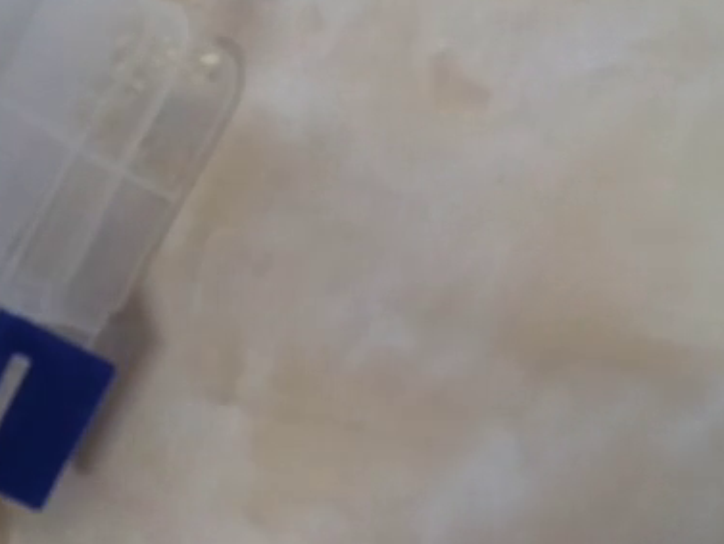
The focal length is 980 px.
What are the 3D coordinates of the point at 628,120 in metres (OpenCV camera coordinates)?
(0.033, -0.019, 0.117)

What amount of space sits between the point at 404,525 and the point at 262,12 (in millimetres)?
86

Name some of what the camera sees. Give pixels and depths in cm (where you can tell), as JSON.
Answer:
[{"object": "marbled table", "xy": [651, 237], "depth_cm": 11.1}, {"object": "clear pill box", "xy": [2, 218]}]

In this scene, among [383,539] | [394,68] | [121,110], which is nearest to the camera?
[383,539]

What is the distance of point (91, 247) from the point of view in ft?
0.540

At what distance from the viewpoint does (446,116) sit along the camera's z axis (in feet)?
0.433

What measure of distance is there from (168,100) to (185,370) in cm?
4.8

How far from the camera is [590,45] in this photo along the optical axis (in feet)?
0.404

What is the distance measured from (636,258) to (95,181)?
9.9 centimetres

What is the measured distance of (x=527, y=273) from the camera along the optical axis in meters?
0.119

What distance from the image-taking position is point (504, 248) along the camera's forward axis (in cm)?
12.2

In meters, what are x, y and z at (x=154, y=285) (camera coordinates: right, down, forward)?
(-0.033, 0.002, 0.153)

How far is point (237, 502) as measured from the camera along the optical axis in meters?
0.133

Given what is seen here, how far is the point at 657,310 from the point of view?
0.356 feet

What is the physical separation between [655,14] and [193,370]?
0.269ft

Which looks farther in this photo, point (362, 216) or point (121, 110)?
point (121, 110)

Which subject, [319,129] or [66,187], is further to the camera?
[66,187]

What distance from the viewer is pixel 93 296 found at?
0.161 meters
